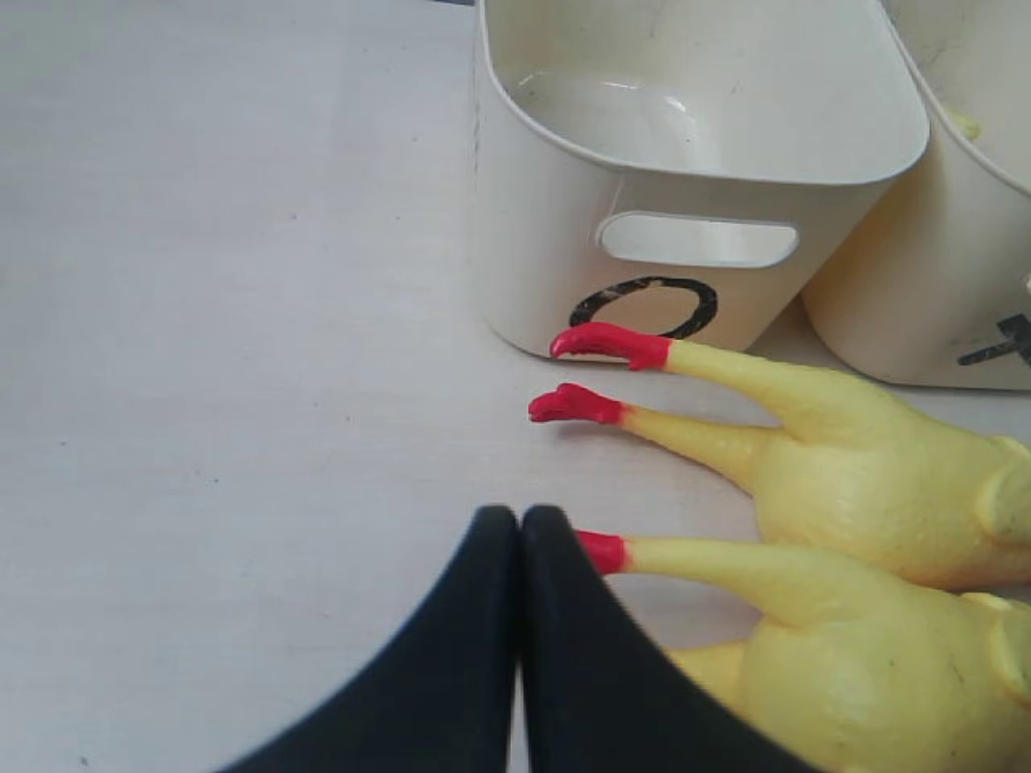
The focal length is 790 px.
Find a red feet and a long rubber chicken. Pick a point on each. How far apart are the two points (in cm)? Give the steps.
Red feet: pixel (606, 338), depth ≈ 31.9 cm
Long rubber chicken: pixel (861, 475), depth ≈ 29.2 cm
Difference across the image ≈ 10.3 cm
Depth difference = 31.9 - 29.2 = 2.7 cm
Straight-line distance = sqrt(difference across the image^2 + depth difference^2) = sqrt(10.3^2 + 2.7^2) = 10.6 cm
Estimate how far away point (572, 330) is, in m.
0.326
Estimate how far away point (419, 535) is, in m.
0.337
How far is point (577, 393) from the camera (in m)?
0.354
